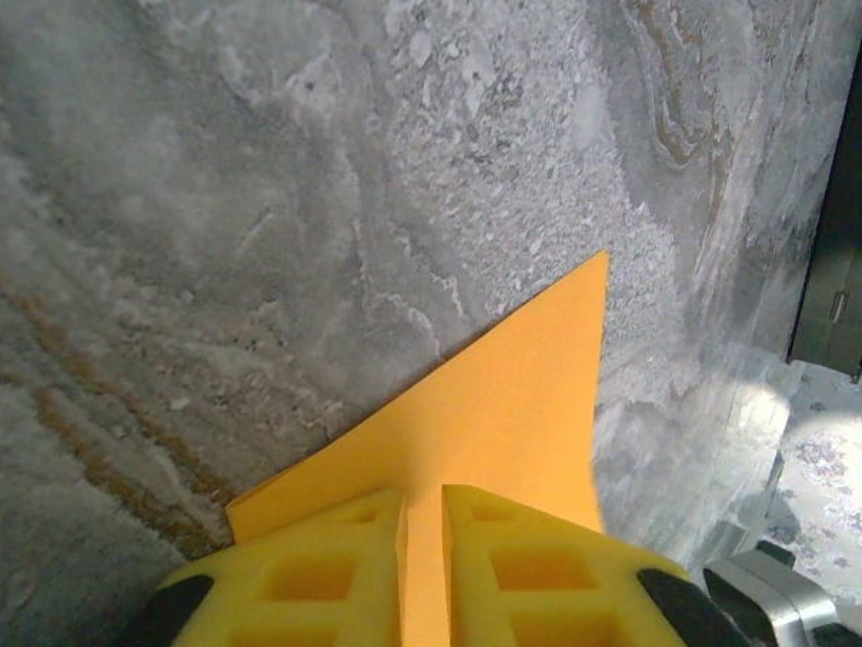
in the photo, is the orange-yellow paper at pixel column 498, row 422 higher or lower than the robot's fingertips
Higher
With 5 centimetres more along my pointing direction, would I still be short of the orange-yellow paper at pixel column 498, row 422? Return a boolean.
False
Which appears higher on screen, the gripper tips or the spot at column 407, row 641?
The gripper tips
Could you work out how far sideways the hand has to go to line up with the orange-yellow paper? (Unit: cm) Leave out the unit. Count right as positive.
+1.6
